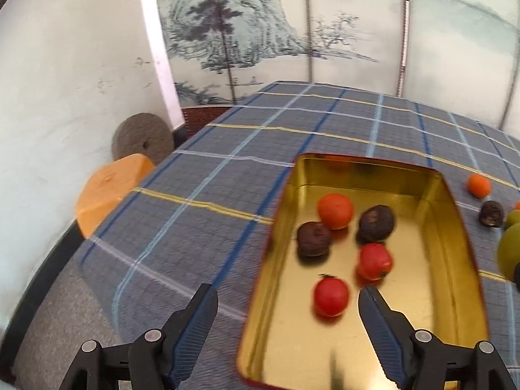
Would you say the small orange at (334, 207) is wider than 5.1 centimetres? Reply YES or NO. Answer: NO
Does the width of the dark brown fruit at (312, 235) exceed 2 centimetres? Reply YES or NO. Answer: YES
For this image, determine the depth of the dark brown fruit at (312, 235). Answer: 21.9 centimetres
